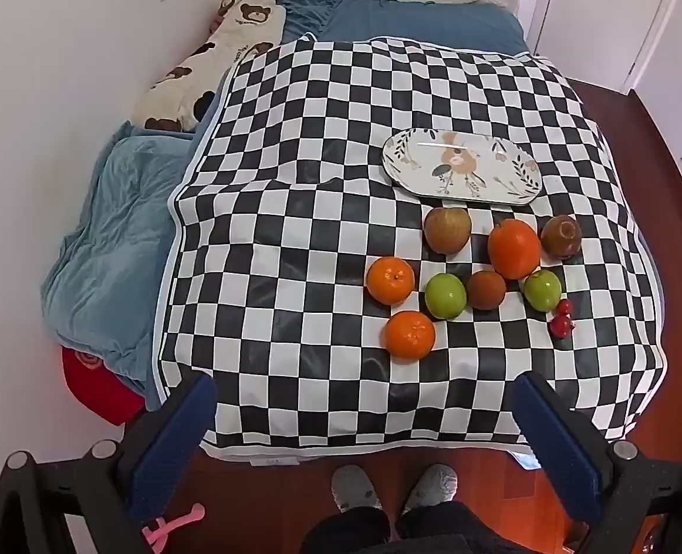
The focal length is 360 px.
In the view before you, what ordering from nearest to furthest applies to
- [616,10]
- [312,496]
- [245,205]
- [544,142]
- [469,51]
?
[245,205], [544,142], [469,51], [312,496], [616,10]

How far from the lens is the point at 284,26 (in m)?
1.39

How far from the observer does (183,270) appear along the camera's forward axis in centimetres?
53.1

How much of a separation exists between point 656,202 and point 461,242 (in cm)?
182.5

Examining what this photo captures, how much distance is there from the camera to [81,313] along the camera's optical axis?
765mm

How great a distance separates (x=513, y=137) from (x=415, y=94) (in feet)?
0.67

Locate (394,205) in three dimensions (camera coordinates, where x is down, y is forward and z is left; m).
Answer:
(-0.102, 0.505, -0.076)

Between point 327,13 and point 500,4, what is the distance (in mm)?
958

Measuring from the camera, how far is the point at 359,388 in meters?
0.44

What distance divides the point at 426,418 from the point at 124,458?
0.44 meters

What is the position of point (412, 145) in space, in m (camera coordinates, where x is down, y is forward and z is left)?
(-0.226, 0.580, -0.121)

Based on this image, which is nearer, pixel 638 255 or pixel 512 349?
pixel 512 349

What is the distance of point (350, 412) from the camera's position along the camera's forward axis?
443 mm

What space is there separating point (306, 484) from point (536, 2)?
2.62 metres

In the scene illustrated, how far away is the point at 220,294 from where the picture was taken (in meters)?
0.47

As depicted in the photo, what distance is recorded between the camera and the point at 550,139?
568 mm

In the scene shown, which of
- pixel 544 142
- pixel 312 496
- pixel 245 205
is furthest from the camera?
pixel 312 496

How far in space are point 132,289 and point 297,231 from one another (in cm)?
59.2

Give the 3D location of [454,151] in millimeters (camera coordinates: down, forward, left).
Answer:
(-220, 579, -197)

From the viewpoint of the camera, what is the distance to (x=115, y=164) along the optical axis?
94.5 centimetres

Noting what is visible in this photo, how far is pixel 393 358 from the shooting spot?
448 millimetres

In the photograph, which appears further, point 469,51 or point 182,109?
point 182,109

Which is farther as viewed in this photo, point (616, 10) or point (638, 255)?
point (616, 10)
